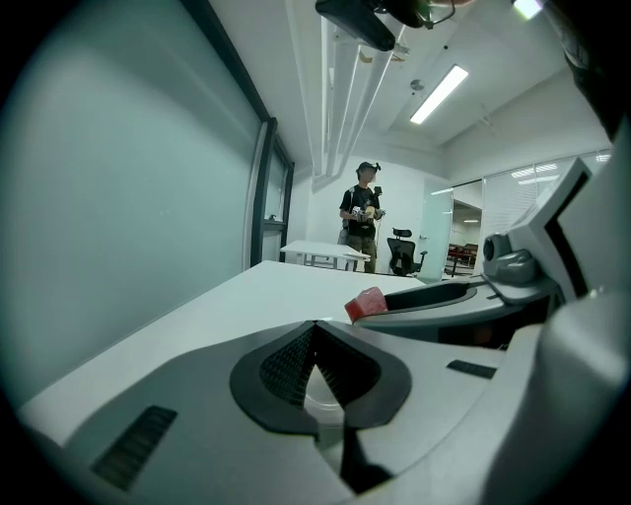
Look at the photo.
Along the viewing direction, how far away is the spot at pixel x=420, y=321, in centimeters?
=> 7.8 centimeters.
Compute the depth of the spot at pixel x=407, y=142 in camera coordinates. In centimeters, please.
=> 264.7 centimeters.
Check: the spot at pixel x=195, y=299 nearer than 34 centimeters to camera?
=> Yes.
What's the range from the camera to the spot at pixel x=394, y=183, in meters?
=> 2.791 meters.
